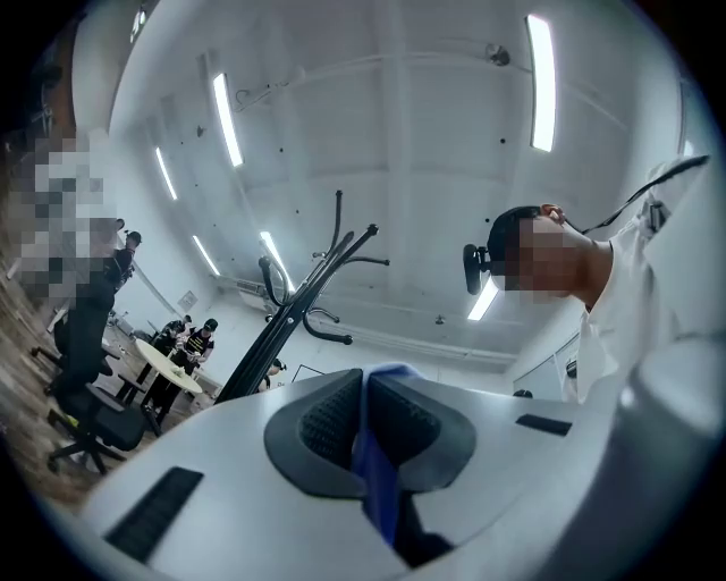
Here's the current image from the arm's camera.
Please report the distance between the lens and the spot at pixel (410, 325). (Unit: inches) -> 137.1
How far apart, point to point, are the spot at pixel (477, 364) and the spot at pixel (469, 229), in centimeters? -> 258.7
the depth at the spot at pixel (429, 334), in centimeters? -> 329.6
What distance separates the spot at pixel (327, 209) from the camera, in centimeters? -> 274.1
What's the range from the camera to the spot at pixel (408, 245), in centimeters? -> 281.9
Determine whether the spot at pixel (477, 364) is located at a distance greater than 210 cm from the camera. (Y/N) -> Y
